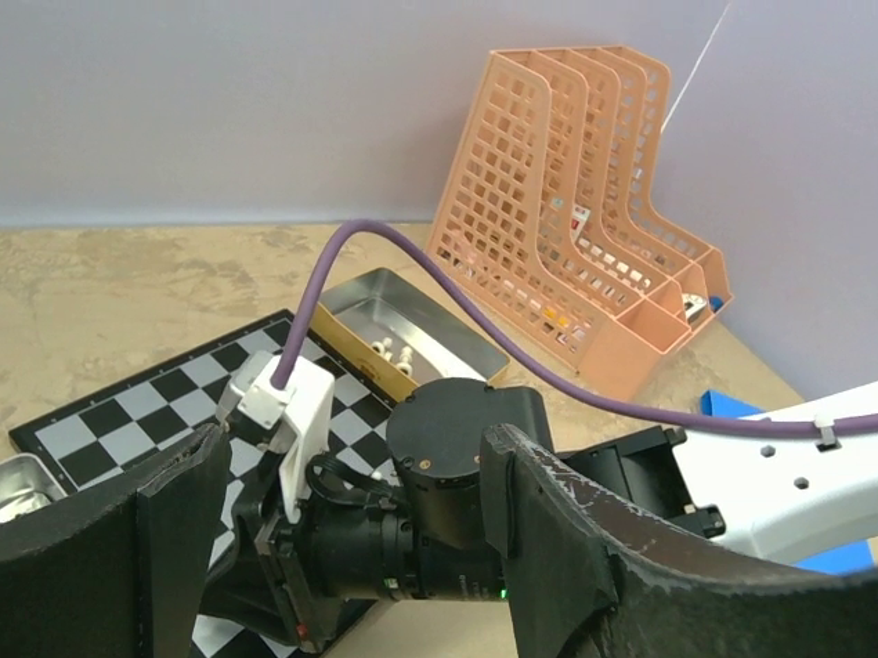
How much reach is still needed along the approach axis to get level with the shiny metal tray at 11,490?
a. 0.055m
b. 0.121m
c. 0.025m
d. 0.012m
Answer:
b
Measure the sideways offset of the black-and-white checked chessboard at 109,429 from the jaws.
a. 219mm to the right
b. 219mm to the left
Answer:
b
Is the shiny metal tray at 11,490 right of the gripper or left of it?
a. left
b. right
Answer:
a
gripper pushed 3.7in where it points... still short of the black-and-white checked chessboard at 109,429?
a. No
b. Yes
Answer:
b
